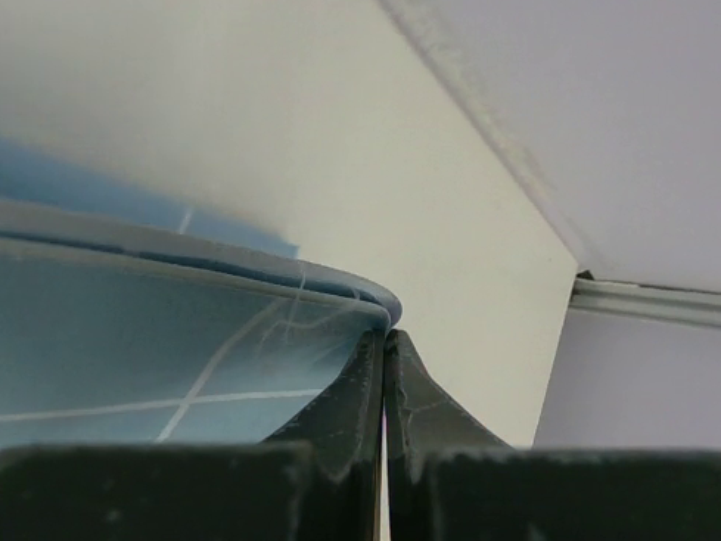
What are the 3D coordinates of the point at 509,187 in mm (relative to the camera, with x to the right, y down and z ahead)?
(131, -73, 499)

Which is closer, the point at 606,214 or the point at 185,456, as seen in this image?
the point at 185,456

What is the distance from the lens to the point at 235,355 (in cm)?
21.2

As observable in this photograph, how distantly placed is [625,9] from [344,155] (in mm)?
172

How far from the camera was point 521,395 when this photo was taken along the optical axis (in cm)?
56.2

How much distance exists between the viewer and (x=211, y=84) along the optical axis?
0.270 m

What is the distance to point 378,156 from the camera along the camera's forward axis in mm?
364

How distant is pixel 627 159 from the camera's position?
42.3 centimetres

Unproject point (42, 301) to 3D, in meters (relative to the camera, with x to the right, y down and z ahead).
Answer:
(-0.098, 0.010, 0.182)

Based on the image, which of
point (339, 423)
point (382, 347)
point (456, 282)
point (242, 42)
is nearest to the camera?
point (339, 423)

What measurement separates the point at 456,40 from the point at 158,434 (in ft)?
0.957

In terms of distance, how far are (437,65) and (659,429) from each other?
1.487 ft

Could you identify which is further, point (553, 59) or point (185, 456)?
point (553, 59)

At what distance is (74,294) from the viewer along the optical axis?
186mm

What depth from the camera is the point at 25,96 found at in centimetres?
21.4

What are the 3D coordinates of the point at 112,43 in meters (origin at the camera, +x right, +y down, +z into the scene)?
(-0.099, -0.091, 0.235)

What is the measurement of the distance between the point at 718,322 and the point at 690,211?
0.192 meters

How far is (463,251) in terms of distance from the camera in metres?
0.453

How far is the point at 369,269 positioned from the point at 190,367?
0.577 ft

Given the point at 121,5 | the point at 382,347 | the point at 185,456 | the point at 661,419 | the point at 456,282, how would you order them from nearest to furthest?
the point at 185,456, the point at 382,347, the point at 121,5, the point at 456,282, the point at 661,419

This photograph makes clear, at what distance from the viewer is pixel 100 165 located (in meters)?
0.236

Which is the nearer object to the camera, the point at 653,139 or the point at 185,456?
the point at 185,456

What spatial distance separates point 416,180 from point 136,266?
24.3cm
